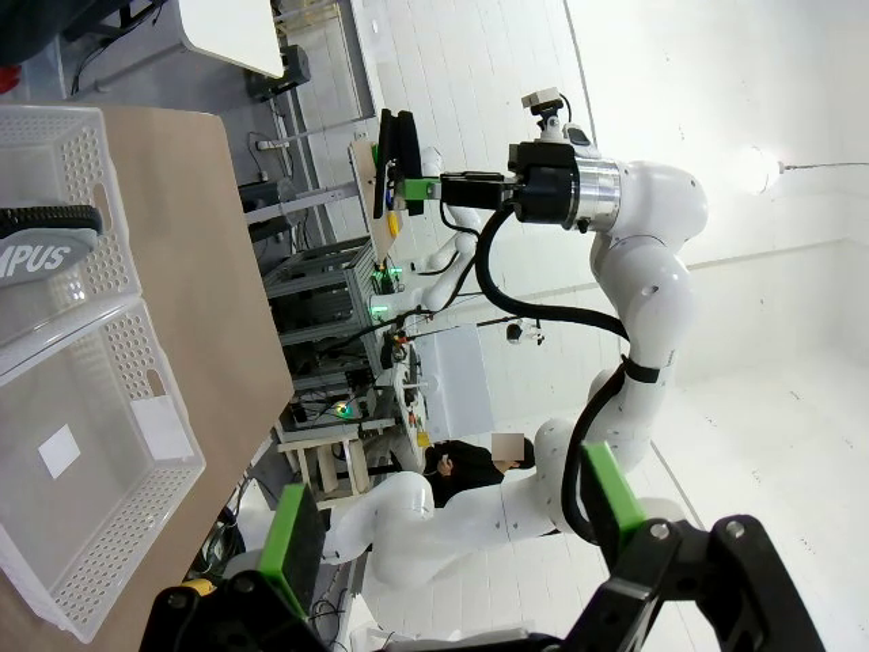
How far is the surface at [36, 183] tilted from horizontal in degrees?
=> 1
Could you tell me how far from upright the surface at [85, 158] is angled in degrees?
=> 8
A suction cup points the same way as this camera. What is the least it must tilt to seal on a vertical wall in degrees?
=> 6
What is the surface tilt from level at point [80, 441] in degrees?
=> 1
